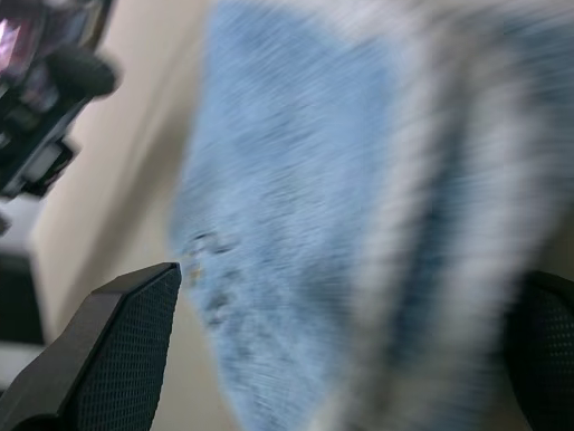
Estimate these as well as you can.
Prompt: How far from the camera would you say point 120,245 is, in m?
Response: Looks like 0.298 m.

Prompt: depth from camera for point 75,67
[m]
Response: Looks like 0.201 m.

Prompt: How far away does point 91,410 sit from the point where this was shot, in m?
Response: It's 0.059 m away.

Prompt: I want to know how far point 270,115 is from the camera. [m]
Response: Estimated at 0.135 m.

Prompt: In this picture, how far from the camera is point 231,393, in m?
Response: About 0.136 m.

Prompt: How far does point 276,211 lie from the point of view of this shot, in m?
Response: That's 0.128 m.

